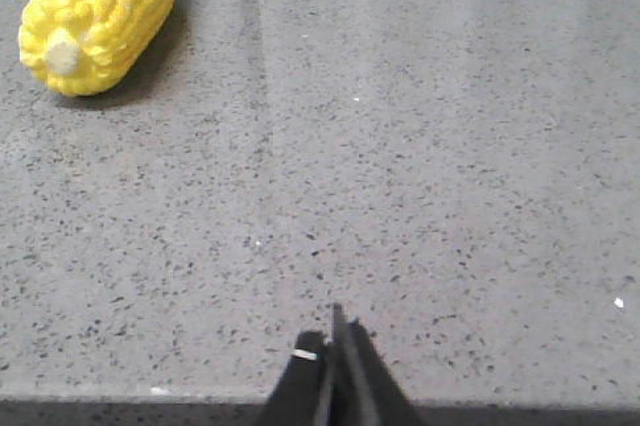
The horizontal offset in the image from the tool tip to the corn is 9.8 centimeters left.
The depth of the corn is 27.8 centimeters.
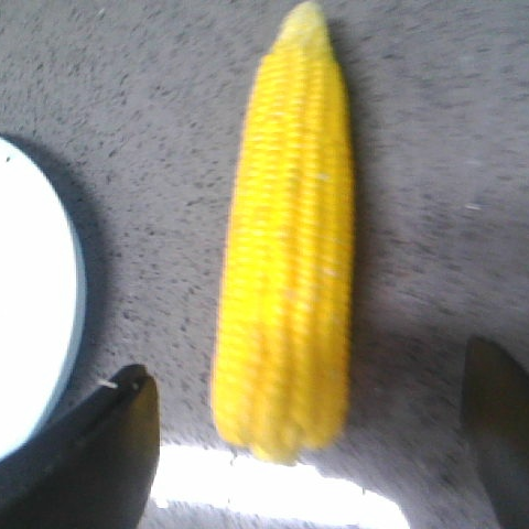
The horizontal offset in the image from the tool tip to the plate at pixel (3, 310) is 14.4 centimeters left.
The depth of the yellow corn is 19.0 centimeters.
